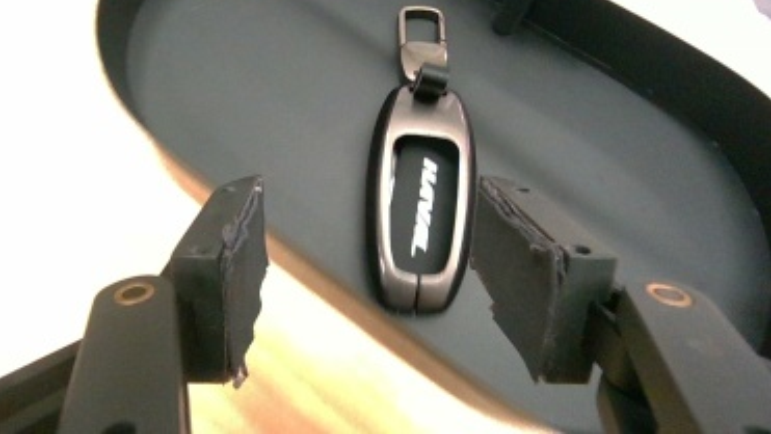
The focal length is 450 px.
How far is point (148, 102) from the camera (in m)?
0.197
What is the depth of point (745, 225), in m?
0.182
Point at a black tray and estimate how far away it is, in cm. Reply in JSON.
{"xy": [246, 25], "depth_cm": 21.1}
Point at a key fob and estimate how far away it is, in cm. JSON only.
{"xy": [422, 167], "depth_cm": 17.7}
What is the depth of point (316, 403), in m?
0.161
